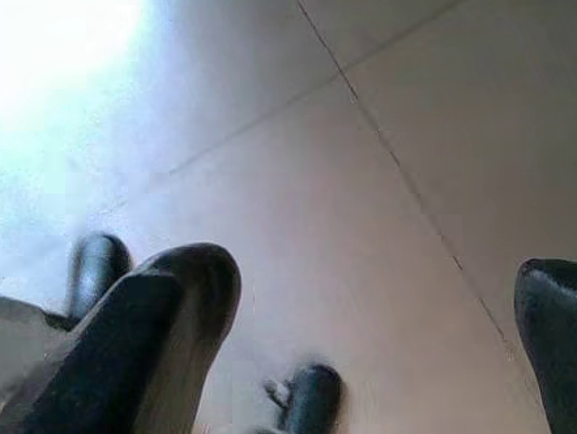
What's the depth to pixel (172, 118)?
70.0 centimetres
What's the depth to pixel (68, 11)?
72.8 centimetres
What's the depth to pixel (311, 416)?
59.6 centimetres
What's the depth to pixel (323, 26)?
68.4 centimetres
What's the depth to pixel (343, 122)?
67.4 centimetres
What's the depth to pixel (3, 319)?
42.3 centimetres
